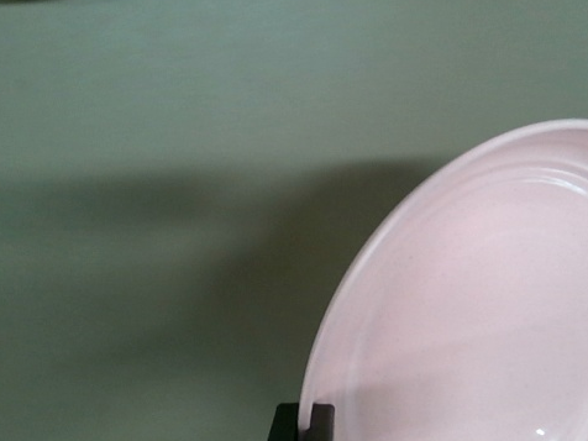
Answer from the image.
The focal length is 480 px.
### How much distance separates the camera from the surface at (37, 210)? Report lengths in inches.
10.1 inches

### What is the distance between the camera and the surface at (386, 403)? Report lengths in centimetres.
17.0 centimetres

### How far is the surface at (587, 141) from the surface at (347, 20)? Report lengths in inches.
5.9 inches

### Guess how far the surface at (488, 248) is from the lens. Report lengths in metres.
0.173 metres

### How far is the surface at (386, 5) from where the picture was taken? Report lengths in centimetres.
26.5 centimetres

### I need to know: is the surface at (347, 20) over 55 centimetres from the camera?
no

